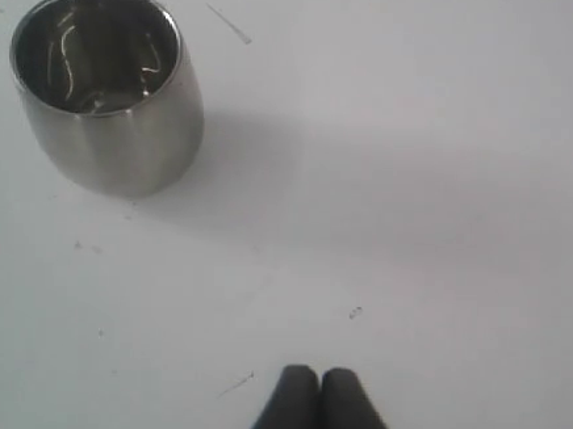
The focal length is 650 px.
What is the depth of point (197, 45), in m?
0.395
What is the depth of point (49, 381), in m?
0.300
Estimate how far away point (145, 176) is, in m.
0.317
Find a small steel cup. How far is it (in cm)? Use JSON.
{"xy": [100, 62], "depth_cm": 33.2}
